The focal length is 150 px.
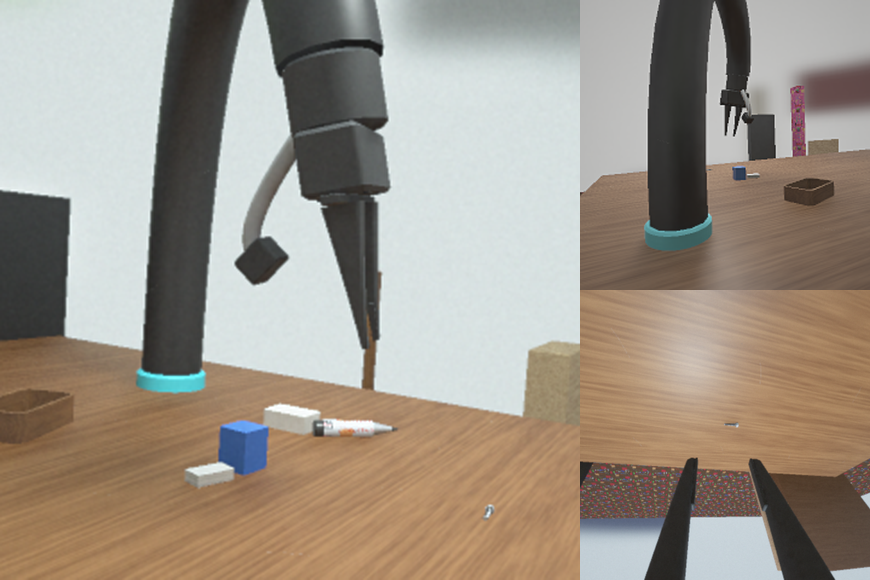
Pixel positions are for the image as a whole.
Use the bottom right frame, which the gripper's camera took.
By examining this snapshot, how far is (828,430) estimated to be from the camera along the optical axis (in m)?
0.292

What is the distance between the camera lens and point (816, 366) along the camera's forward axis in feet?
0.632

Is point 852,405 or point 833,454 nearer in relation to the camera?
point 852,405

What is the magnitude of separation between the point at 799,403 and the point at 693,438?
175 mm

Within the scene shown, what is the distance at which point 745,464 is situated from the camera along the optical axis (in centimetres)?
34.5

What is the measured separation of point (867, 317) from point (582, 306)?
0.264 m

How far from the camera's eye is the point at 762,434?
274 mm

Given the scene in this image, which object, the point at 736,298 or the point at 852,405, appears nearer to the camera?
the point at 736,298

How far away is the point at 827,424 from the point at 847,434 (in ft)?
0.211

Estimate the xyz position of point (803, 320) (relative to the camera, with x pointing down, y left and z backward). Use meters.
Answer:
(-0.111, -0.074, -0.153)

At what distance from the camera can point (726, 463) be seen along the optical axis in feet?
1.085

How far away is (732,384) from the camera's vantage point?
0.620ft

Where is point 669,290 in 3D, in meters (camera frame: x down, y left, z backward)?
(-0.119, 0.047, -0.116)

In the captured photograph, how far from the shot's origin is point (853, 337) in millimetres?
175

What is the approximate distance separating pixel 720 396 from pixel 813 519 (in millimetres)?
1066

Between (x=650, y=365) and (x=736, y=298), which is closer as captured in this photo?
(x=736, y=298)

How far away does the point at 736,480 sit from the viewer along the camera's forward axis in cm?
248.4

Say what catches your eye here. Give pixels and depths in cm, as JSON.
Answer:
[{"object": "bolt", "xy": [732, 424], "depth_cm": 23.7}]
